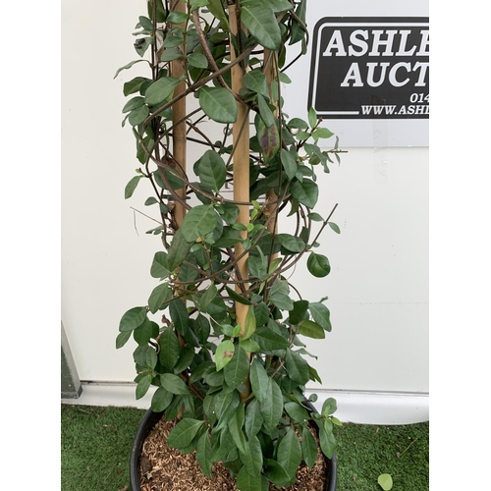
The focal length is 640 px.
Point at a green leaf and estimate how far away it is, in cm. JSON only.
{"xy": [290, 455], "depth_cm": 117.3}
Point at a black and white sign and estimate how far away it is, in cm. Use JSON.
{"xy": [370, 68], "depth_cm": 145.3}
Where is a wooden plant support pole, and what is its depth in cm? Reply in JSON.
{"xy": [271, 192], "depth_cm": 113.2}
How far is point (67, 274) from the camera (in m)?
1.700
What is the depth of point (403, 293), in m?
1.669
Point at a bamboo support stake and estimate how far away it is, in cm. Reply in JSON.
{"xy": [241, 167], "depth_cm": 103.3}
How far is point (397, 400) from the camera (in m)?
1.772
